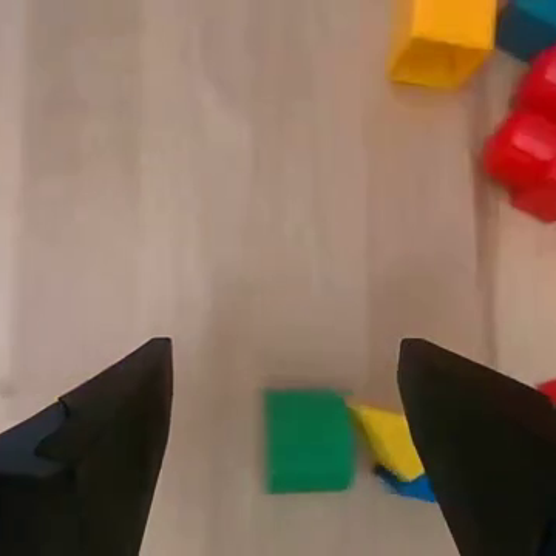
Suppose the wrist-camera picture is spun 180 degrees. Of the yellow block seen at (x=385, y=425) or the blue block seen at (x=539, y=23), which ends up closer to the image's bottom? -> The blue block
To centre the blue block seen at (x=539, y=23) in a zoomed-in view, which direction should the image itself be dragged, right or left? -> Left
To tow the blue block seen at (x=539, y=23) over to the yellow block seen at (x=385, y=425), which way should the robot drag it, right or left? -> Left
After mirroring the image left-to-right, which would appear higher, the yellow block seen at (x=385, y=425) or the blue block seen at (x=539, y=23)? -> The blue block
